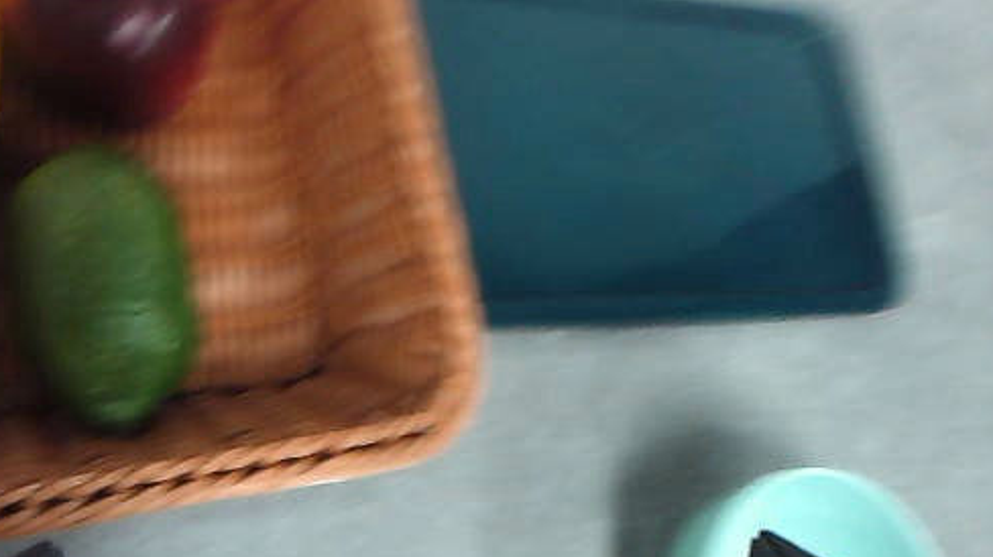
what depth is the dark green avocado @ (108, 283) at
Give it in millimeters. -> Approximately 265 mm.
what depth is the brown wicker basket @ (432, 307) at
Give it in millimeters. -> Approximately 295 mm.
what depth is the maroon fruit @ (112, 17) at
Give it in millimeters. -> Approximately 268 mm.
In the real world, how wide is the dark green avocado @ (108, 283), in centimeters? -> Approximately 4.9 cm.
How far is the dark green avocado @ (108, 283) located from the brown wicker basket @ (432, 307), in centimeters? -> Approximately 9.8 cm.
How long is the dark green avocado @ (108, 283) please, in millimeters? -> Approximately 86 mm.
